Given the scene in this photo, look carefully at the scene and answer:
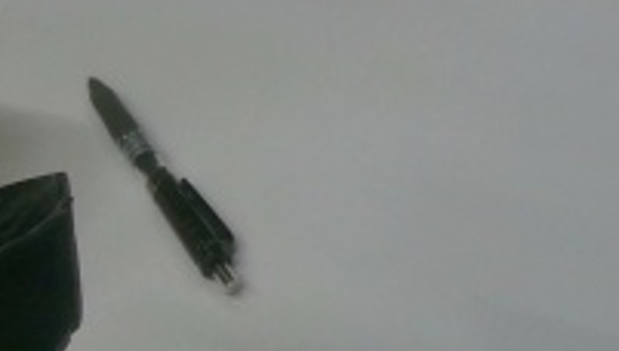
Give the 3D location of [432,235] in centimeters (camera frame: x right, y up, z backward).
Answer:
(4.0, -1.9, -21.8)

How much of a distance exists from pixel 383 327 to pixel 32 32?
10.67 inches

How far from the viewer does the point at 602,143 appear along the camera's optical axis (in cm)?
23.5

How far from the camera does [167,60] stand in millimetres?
323

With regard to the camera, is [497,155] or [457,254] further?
[497,155]

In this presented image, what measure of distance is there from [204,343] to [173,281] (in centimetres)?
2.8

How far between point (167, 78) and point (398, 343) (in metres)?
0.176

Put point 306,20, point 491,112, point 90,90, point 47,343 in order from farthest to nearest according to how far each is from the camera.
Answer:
point 306,20
point 90,90
point 491,112
point 47,343

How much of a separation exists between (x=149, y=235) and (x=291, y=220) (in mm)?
51

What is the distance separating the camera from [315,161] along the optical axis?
0.831ft

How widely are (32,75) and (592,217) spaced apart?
0.872 feet

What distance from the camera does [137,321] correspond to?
213 millimetres

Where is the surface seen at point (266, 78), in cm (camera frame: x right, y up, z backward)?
(-1.9, 4.3, -29.8)

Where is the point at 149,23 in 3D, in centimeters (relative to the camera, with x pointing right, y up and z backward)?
(-8.4, 8.0, -35.3)

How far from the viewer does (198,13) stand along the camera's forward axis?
1.153 ft

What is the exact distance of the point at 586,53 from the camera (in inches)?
10.77

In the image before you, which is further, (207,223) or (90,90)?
(90,90)

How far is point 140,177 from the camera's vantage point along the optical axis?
10.38 inches

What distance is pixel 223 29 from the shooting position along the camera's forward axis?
33.5 cm

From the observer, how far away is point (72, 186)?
26.6 centimetres

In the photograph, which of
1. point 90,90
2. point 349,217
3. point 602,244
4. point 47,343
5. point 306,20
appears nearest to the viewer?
point 47,343

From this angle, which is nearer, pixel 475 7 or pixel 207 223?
pixel 207 223
